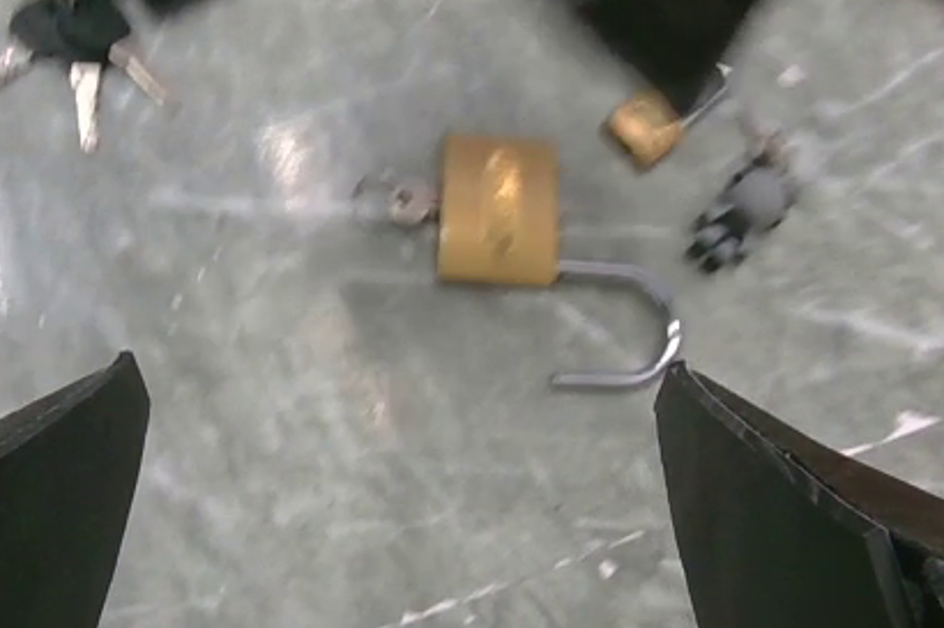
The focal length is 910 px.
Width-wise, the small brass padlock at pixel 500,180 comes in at 5.1cm.
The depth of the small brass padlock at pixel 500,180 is 39.3cm.
